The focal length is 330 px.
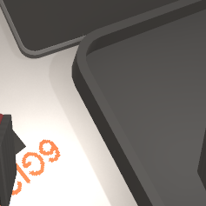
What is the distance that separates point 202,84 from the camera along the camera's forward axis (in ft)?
0.760

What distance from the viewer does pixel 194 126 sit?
219mm

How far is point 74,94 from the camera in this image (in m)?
0.211

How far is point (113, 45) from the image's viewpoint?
0.227 m

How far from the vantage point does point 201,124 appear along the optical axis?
220mm

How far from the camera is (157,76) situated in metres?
0.226
